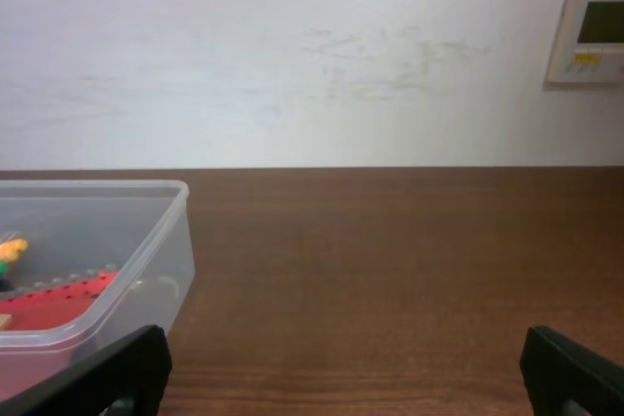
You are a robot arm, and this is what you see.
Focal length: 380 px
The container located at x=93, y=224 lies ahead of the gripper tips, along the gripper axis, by 25 cm.
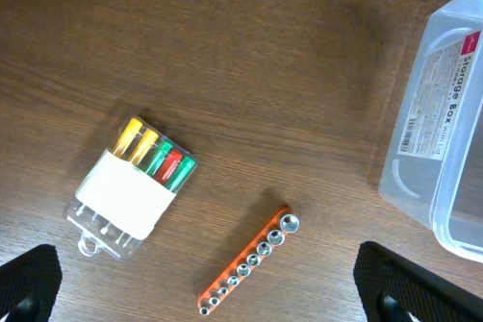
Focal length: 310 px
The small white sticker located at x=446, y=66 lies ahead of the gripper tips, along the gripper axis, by 14 cm.
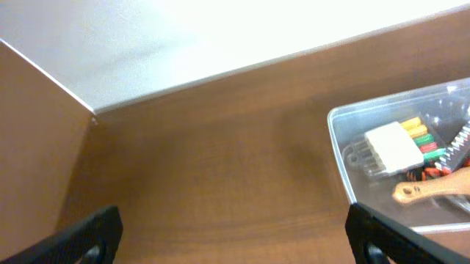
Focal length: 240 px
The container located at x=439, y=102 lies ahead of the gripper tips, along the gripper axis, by 28 cm.
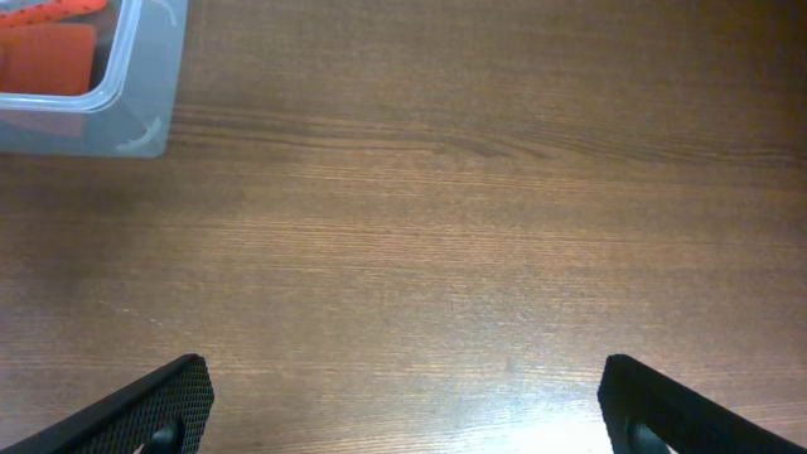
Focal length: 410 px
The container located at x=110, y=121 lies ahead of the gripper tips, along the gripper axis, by 19 cm.
